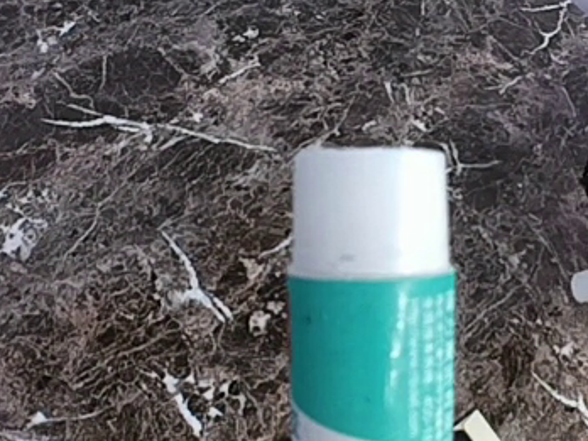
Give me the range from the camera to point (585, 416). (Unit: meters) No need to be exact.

0.36

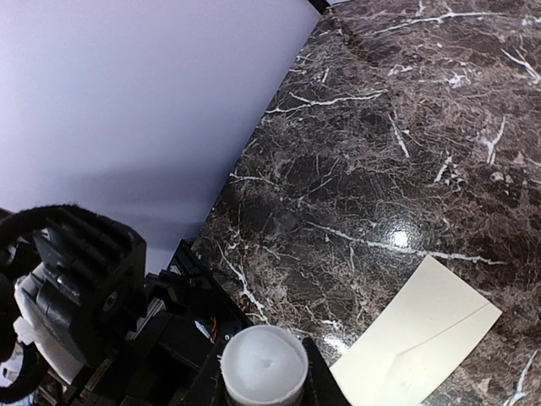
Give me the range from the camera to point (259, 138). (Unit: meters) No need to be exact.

0.60

